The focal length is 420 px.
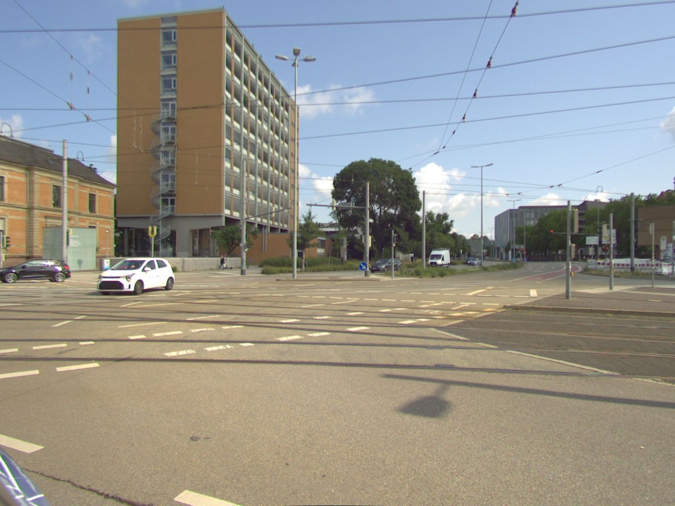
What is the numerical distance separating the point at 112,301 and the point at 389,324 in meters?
10.5

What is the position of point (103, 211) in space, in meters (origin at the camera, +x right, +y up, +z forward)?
(-30.20, 5.26, 54.21)

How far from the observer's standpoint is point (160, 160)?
64.3m

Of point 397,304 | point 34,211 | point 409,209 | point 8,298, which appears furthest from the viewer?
point 409,209

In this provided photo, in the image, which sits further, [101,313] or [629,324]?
[101,313]

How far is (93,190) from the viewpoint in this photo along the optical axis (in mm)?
52437

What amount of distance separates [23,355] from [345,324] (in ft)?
20.0

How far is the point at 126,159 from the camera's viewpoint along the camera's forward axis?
2575 inches

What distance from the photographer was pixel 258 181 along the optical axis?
249ft

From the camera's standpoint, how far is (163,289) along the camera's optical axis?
16911 millimetres

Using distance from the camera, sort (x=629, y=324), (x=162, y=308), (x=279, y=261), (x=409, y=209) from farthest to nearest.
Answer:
(x=409, y=209) > (x=279, y=261) > (x=162, y=308) > (x=629, y=324)

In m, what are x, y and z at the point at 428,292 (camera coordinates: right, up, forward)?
(4.00, -1.68, 18.58)

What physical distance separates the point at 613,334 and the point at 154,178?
218 feet

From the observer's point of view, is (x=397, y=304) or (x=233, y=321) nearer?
(x=233, y=321)

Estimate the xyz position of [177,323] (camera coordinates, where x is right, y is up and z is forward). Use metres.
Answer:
(-3.77, -1.62, 9.93)

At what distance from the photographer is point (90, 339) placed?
789 cm

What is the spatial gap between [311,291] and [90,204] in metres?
45.0

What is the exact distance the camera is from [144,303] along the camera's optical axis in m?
14.3

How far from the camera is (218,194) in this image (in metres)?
62.6

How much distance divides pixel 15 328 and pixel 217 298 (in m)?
7.34

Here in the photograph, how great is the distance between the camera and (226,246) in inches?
2367

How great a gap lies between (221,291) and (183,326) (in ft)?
33.2

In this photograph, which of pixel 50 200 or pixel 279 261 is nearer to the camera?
pixel 50 200
